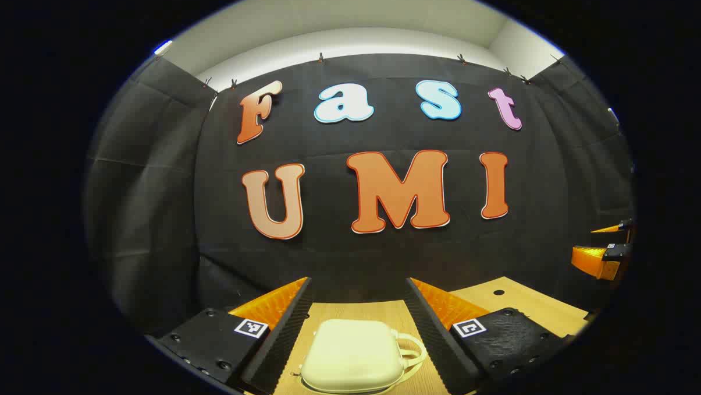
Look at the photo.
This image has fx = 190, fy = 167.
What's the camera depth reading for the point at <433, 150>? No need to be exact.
About 0.63 metres.
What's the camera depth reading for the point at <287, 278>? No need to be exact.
About 0.73 metres.
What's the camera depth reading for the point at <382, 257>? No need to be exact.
About 0.68 metres.
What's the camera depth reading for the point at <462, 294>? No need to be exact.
About 0.60 metres.
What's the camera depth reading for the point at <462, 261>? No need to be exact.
About 0.64 metres.
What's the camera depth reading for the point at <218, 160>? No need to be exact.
About 0.74 metres.
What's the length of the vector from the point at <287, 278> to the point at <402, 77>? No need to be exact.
About 1.13 metres.
